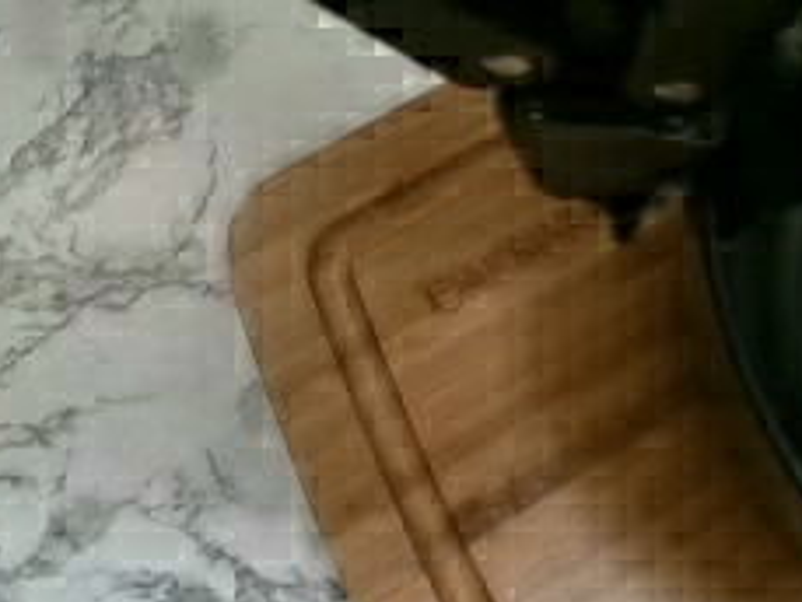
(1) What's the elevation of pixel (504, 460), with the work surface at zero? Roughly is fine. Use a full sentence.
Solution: Measured up from the work surface, pixel (504, 460) is at 2 cm.
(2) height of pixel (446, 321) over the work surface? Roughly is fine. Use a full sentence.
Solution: Relative to the work surface, the height of pixel (446, 321) is 2 cm.
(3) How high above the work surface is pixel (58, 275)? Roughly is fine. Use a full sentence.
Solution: Pixel (58, 275) is 0 cm above the work surface.
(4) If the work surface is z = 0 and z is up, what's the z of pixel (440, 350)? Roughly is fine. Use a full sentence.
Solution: Relative to the work surface, the height of pixel (440, 350) is 2 cm.
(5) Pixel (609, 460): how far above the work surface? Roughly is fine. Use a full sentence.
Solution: Pixel (609, 460) is 2 cm above the work surface.
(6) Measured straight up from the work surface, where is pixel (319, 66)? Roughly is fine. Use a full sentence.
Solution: Pixel (319, 66) is 0 cm above the work surface.
